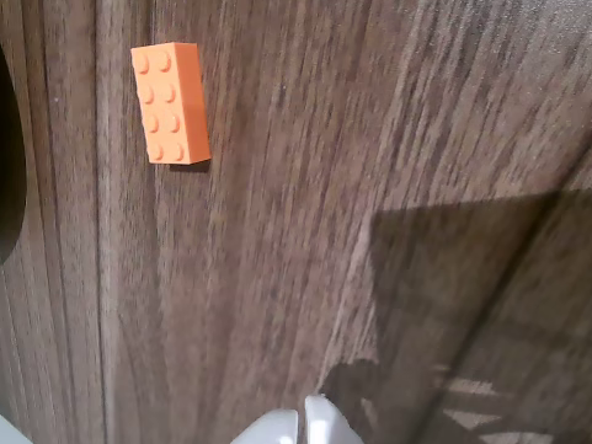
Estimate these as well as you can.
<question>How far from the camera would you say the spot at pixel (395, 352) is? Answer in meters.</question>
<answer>0.12 m</answer>
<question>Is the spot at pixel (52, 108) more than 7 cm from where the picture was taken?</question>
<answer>yes</answer>
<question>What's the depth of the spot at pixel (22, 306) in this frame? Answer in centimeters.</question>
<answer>22 cm</answer>
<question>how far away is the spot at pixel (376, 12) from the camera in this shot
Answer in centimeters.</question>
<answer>10 cm</answer>
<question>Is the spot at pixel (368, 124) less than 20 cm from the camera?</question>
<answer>yes</answer>
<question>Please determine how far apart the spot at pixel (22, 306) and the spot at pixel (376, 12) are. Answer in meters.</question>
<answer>0.23 m</answer>
